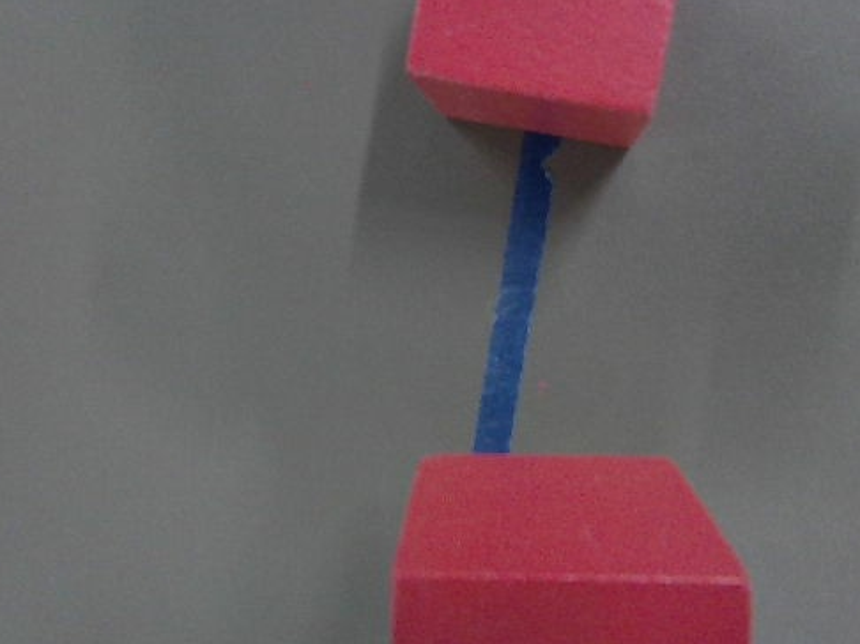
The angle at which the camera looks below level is 79 degrees.
